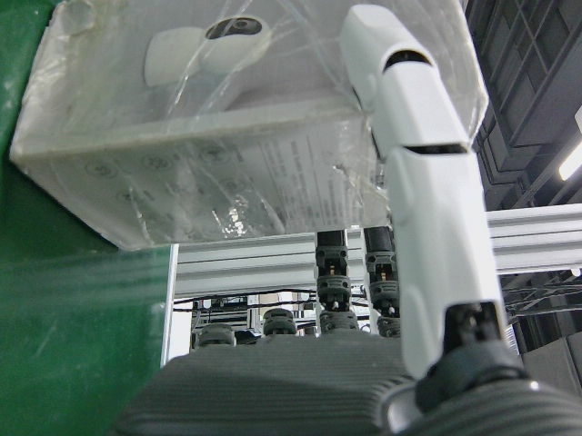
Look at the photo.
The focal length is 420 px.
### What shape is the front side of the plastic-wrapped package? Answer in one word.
Rectangular

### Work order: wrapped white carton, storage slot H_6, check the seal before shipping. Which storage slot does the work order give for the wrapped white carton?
The work order gives storage slot H_6.

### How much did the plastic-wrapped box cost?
I can't tell the price of the box from this photo.

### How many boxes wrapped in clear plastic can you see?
There is one box wrapped in clear plastic.

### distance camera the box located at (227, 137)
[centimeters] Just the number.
14.7

